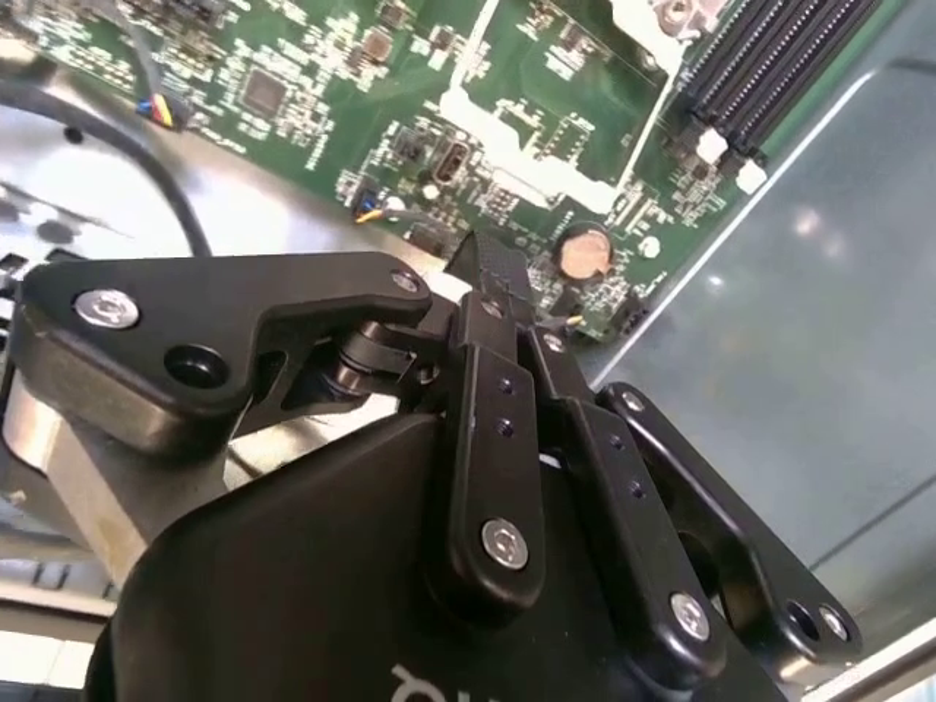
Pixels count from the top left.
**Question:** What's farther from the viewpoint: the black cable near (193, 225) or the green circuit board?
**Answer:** the black cable

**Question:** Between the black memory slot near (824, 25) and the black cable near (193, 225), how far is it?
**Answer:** ~0.224 metres

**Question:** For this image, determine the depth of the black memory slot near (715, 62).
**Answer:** ~0.187 metres

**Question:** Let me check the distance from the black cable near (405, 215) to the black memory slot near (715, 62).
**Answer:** ~0.113 metres

